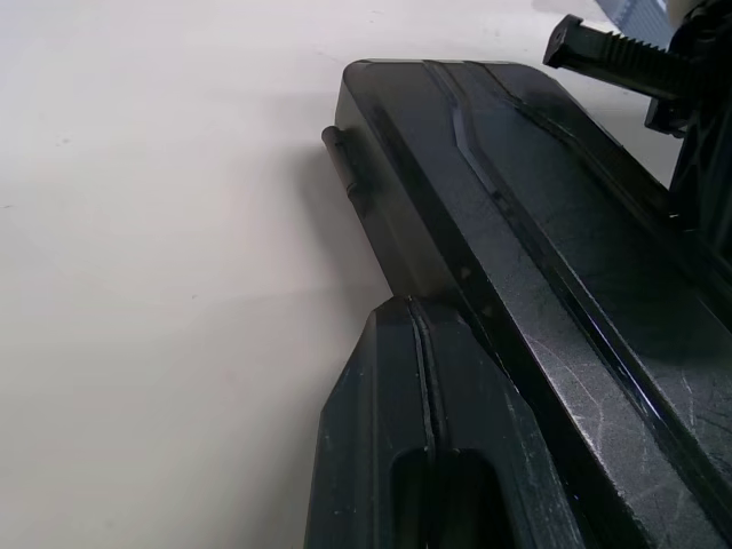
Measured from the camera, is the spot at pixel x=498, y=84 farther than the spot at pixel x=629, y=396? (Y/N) Y.
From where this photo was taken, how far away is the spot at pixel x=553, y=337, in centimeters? Roughly 7.7 centimetres from the viewpoint.
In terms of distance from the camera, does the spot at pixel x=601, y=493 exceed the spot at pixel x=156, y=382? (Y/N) N.
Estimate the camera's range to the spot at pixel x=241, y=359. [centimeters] The spot at pixel x=241, y=359 sits about 9.6 centimetres away.
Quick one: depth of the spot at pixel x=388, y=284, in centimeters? Estimated at 11.5 centimetres.
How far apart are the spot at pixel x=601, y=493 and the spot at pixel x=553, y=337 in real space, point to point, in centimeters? Roughly 2.5 centimetres in a straight line.
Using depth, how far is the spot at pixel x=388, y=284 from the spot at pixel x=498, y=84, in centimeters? Roughly 7.4 centimetres.
